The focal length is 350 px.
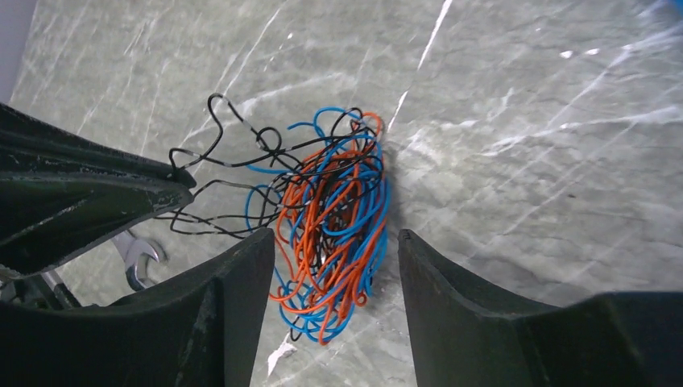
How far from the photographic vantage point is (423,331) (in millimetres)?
97

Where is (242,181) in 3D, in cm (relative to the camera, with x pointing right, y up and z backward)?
(-8.0, 0.8, -26.4)

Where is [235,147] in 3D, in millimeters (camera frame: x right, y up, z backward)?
(-86, 34, -268)

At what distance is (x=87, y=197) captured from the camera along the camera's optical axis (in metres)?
0.149

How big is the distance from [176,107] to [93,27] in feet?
0.565

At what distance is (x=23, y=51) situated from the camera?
0.442m

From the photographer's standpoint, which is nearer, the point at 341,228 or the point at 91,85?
the point at 341,228

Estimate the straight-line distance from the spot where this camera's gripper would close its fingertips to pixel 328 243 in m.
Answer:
0.045

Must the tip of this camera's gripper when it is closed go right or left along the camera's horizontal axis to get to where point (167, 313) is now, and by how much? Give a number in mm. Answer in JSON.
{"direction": "left", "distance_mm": 27}

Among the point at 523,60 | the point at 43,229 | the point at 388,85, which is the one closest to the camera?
the point at 43,229

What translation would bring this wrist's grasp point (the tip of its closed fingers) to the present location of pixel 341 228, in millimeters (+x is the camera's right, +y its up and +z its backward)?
(3, -1, -40)

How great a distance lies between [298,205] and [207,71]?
162mm

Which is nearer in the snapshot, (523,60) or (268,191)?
(523,60)

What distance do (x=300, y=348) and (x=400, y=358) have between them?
7.0 cm

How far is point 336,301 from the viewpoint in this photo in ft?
0.620

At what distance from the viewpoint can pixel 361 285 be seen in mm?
191

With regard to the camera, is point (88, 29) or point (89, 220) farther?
point (88, 29)

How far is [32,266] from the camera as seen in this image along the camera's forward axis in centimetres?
15.6

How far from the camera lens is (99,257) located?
0.346 m

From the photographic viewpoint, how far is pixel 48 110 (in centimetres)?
40.5

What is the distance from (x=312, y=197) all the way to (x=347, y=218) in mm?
22

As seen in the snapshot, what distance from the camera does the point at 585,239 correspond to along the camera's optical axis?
0.164 meters

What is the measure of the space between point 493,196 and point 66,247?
0.210 metres

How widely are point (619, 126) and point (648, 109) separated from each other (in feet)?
0.041

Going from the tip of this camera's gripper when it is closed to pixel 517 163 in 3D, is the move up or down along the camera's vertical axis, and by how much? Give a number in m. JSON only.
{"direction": "up", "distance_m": 0.033}

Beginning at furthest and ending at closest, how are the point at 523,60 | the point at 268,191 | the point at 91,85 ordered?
the point at 91,85, the point at 268,191, the point at 523,60

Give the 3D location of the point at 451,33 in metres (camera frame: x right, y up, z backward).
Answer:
(0.059, 0.090, -0.197)
